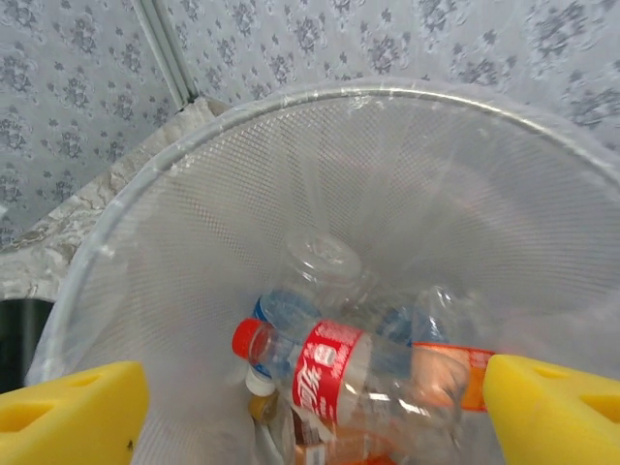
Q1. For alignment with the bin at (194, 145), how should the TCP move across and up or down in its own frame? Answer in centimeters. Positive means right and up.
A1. (-6.6, 2.6)

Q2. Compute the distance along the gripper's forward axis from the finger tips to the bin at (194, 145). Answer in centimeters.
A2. 14.3

